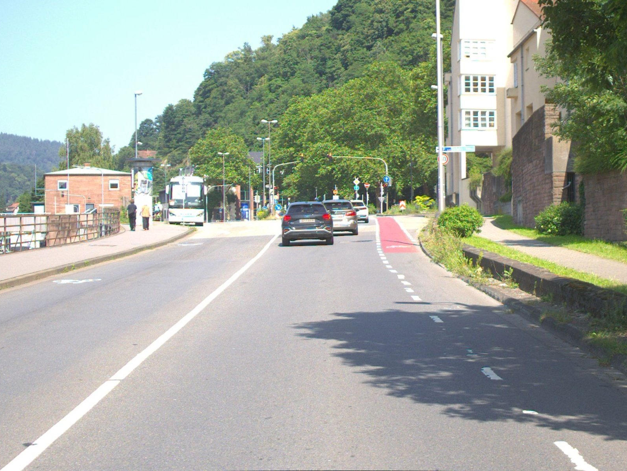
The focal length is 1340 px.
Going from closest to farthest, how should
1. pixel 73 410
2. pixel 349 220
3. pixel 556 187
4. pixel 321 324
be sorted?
pixel 73 410, pixel 321 324, pixel 556 187, pixel 349 220

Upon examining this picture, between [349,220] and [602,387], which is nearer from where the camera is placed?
[602,387]

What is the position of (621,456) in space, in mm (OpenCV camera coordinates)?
(1841, 1311, 8017)

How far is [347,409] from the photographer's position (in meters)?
9.92

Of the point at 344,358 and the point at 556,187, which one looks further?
the point at 556,187

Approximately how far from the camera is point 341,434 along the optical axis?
887cm

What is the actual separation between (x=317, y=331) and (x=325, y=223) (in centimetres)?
2941

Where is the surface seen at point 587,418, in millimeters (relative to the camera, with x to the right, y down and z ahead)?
(1942, 1291, 9512)

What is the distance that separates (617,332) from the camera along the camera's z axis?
45.4ft

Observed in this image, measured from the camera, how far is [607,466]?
7791 mm

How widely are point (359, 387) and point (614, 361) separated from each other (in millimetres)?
3169

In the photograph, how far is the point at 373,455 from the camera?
8.11m

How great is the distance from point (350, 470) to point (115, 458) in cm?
147

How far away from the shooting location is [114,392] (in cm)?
1097

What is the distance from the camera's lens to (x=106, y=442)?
341 inches

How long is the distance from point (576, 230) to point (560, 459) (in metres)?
30.8

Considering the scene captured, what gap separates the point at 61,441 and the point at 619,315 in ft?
27.2

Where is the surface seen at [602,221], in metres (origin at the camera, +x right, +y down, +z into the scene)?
(8.10, -0.40, 37.55)

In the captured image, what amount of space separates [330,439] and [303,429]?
51 centimetres

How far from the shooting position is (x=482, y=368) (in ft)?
40.3

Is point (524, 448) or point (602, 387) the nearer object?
point (524, 448)

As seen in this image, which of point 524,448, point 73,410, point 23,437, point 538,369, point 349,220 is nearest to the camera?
point 524,448

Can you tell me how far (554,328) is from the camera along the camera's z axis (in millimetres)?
16250
